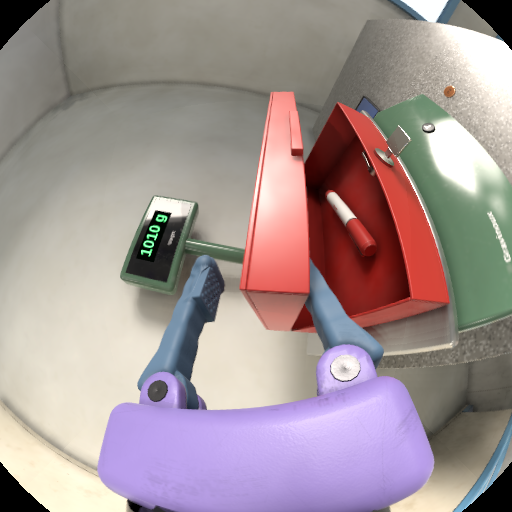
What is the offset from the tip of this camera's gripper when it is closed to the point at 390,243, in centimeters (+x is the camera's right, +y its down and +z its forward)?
(13.0, -1.7, 1.8)

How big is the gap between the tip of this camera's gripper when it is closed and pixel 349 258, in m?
0.142

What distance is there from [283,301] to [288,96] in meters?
0.227

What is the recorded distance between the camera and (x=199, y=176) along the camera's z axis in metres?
0.471

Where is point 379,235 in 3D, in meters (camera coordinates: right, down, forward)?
(0.123, -0.020, 0.170)

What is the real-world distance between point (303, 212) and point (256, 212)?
24 mm

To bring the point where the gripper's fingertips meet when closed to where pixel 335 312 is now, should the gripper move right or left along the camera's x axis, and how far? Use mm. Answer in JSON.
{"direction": "right", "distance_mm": 36}

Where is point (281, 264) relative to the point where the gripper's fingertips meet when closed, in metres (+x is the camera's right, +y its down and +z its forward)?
(0.016, -0.002, -0.052)

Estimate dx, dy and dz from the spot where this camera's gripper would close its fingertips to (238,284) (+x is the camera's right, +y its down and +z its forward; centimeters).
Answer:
(-2.8, 4.9, 24.2)

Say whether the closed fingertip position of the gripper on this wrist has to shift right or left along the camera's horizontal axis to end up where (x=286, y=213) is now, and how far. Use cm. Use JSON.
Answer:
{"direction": "right", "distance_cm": 2.1}

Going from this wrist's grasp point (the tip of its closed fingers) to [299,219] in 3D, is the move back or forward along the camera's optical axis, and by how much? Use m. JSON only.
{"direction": "back", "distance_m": 0.043}

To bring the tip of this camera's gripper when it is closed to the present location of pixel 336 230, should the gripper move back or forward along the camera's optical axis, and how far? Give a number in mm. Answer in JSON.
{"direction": "forward", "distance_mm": 123}

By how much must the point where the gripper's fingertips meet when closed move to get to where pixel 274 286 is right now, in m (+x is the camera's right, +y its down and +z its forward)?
(0.013, 0.007, -0.056)

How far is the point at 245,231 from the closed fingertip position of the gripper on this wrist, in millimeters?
302

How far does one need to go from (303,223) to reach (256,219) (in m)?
0.023

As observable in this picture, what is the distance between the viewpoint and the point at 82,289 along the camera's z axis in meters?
0.290

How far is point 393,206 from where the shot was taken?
10.4cm

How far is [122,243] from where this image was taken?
1.156ft

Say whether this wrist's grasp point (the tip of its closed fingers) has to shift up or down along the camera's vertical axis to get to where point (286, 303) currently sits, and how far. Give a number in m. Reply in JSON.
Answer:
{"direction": "down", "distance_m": 0.017}

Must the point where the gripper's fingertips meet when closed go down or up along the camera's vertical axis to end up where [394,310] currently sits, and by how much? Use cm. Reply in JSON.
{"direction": "down", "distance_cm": 2.8}
